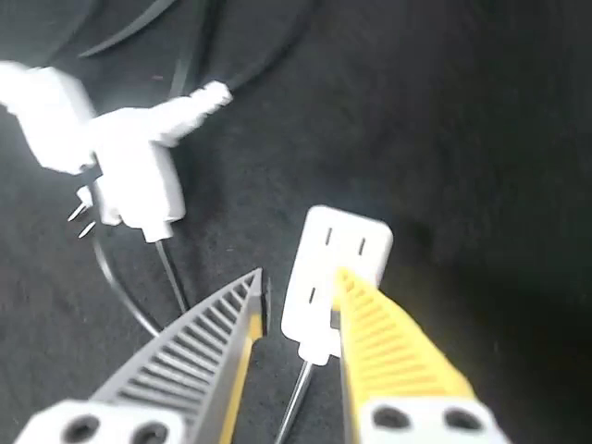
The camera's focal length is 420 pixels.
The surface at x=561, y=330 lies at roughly 0.13 metres from the camera.
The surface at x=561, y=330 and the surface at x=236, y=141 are 0.14 metres apart.
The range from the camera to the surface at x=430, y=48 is 0.15 metres.
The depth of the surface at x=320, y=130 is 0.17 metres.
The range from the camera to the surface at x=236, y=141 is 0.18 metres.
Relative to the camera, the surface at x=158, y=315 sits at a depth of 0.20 metres.
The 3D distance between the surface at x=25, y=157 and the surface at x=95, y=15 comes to 0.09 metres.
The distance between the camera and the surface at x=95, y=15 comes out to 0.21 metres.
